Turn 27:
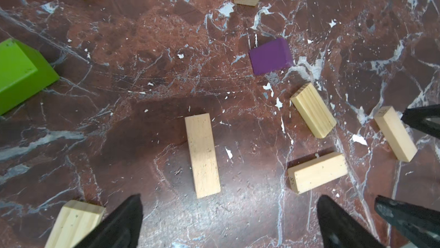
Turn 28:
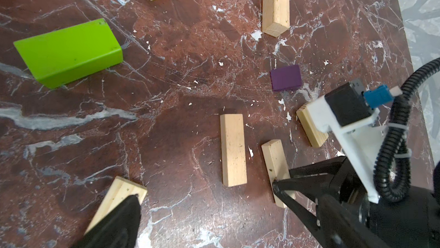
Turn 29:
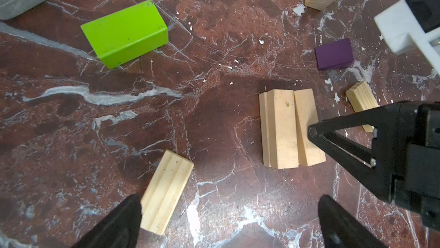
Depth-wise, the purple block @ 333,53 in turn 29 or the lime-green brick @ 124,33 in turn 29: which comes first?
the lime-green brick
